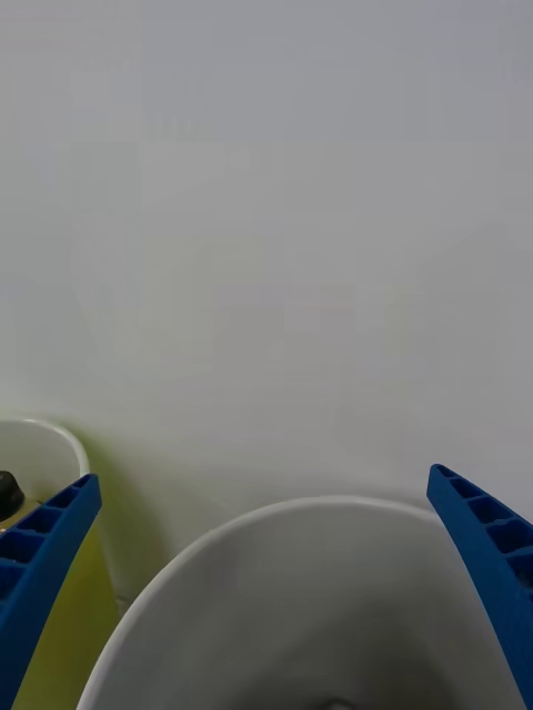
What is the depth value of the gray bin at (x=310, y=600)?
Answer:
~25.2 cm
Can you measure the gray bin at (x=310, y=600) to the light green bin at (x=83, y=621)?
Answer:
~14.8 cm
Estimate the distance that separates pixel (x=307, y=219) and pixel (x=431, y=264).
Answer:
~5.2 cm
Distance of the light green bin at (x=83, y=621) from the lens?
Answer:
~27.7 cm
